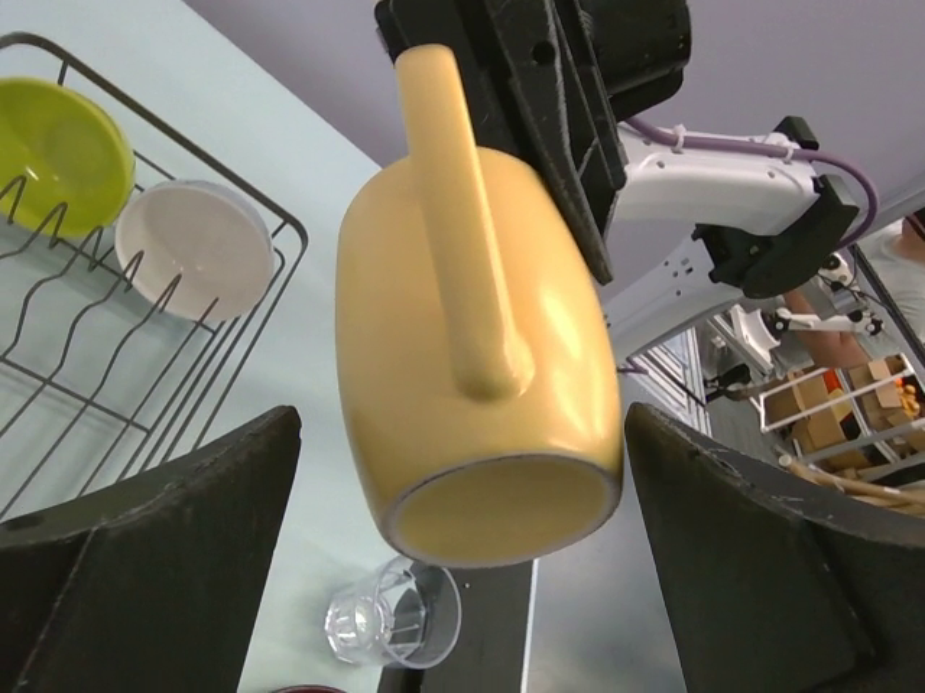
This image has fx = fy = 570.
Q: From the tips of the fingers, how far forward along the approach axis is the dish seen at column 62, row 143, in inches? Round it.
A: 12 in.
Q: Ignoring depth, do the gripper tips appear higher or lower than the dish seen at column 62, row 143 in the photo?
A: Lower.
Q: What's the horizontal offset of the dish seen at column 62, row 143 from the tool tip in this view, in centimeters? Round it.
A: 30 cm to the left.
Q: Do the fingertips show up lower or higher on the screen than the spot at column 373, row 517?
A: Higher.
